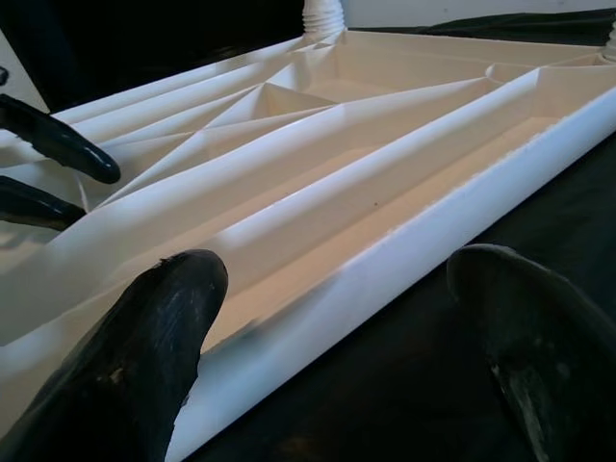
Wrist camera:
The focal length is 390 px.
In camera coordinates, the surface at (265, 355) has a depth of 115 millimeters.
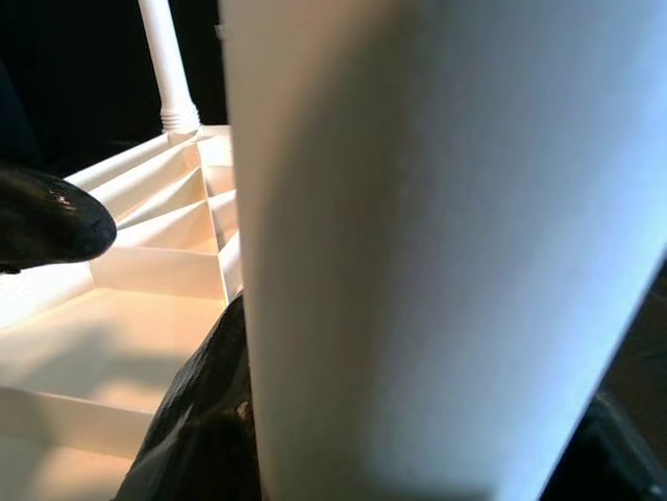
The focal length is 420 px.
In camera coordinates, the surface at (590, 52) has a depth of 38 millimeters.
